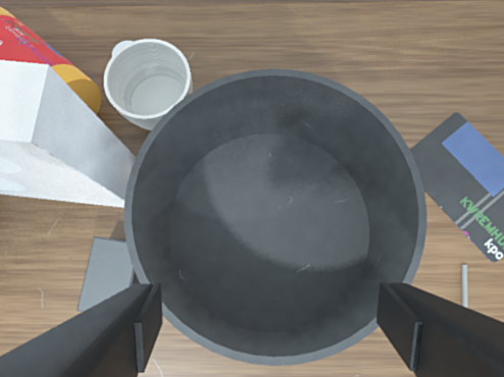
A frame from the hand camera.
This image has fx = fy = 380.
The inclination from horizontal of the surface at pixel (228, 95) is 90 degrees.
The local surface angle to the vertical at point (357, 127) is 1 degree.
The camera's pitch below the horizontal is 76 degrees.
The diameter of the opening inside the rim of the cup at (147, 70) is 4.7 cm.
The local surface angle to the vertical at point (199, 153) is 4 degrees.
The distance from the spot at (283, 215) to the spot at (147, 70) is 12.9 cm.
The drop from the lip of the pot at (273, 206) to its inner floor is 6.8 cm.
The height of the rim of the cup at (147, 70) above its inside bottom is 2.9 cm.
